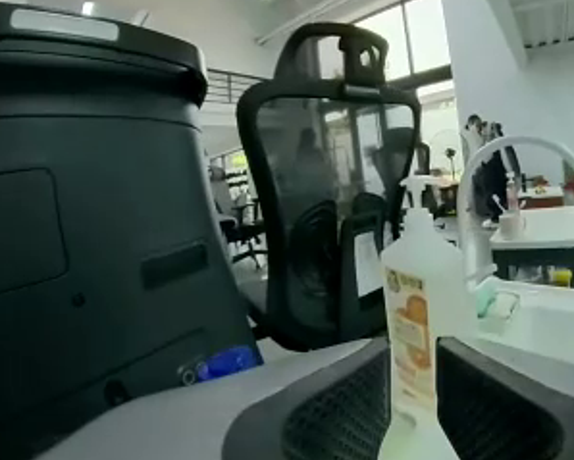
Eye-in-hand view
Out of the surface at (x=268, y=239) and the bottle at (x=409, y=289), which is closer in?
The bottle at (x=409, y=289)
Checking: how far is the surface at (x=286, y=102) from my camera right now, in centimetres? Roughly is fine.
61 centimetres
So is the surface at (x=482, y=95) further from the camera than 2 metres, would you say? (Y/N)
Y
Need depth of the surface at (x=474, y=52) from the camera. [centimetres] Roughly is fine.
358 centimetres
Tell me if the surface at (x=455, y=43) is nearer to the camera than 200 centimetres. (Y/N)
N
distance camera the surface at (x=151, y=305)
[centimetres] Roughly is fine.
43 centimetres
